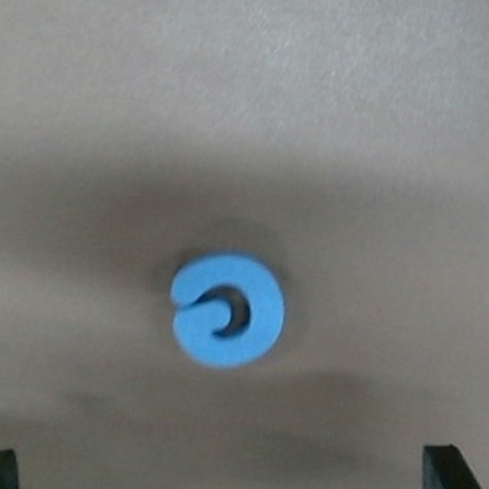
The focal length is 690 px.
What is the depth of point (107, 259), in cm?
20.4
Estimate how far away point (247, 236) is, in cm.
20.5
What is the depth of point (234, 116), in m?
0.200
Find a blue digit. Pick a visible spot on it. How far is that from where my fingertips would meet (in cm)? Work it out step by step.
Where the fingertips would meet: at (223, 457), depth: about 16.4 cm
Blue digit: at (206, 333), depth: about 20.3 cm
Ahead = object depth - fingertip depth = 20.3 - 16.4 = 3.9 cm
Right of the fingertips: about -0.8 cm
Down from the fingertips: about -2.3 cm
Straight-line distance = sqrt(ahead^2 + right^2 + down^2) = sqrt(3.9^2 + (-0.8)^2 + (-2.3)^2) = 4.6 cm
